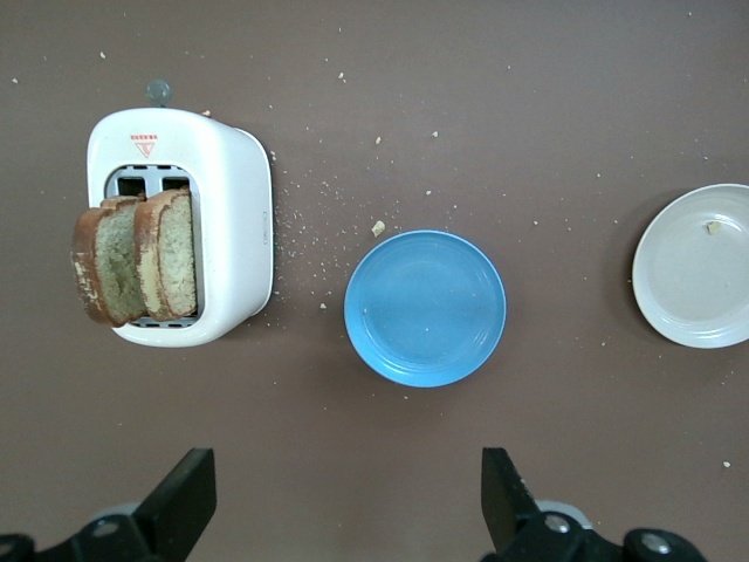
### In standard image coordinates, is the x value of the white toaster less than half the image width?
Yes

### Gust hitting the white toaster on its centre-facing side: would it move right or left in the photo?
Left

